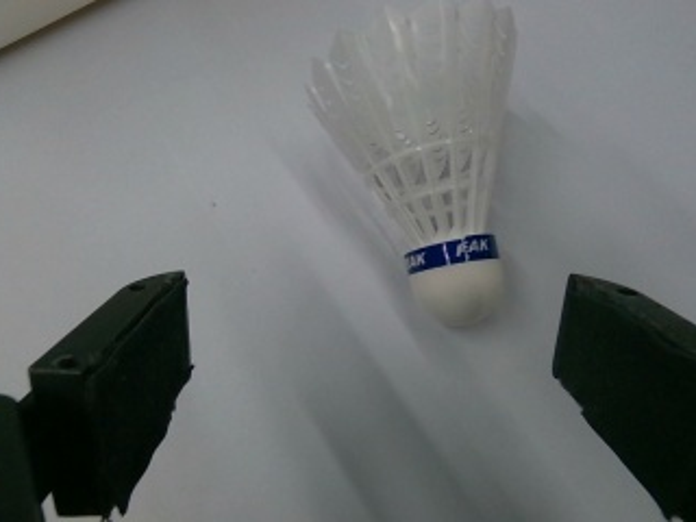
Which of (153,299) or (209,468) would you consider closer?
(153,299)

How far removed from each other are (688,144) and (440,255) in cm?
10.2

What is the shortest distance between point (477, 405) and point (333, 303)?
0.052 meters

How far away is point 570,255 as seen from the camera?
15.2 cm

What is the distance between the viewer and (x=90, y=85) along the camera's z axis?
0.195 metres

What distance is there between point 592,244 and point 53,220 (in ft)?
0.616

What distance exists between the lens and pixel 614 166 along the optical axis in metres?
0.163

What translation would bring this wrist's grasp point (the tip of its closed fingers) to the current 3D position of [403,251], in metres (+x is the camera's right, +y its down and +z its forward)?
(0.015, -0.010, 0.043)

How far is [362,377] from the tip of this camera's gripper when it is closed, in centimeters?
4.0

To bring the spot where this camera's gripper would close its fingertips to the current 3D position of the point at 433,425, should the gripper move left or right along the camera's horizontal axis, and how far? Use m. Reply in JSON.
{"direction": "right", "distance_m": 0.021}

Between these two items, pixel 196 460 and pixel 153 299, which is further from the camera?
pixel 196 460

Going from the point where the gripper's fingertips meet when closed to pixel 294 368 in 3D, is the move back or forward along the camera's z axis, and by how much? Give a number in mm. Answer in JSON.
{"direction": "forward", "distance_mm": 30}

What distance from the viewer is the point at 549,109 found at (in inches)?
6.85

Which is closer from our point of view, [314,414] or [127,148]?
[314,414]

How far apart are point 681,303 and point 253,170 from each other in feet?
0.472

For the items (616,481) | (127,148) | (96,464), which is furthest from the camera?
(127,148)

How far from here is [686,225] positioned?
153 millimetres

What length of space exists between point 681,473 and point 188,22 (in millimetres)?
226

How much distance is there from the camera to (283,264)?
6.17 inches

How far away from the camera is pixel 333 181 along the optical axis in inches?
6.61

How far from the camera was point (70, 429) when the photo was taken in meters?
0.061

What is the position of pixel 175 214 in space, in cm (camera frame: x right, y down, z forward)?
(-6.2, -1.7, 16.7)

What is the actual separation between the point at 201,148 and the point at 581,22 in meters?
0.157

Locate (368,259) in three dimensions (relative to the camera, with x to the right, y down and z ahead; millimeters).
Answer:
(7, 0, 155)

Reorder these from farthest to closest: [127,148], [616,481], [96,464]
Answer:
1. [127,148]
2. [616,481]
3. [96,464]

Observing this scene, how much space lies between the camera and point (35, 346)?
0.151 meters

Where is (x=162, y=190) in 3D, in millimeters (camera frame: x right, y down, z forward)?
(-69, -26, 172)
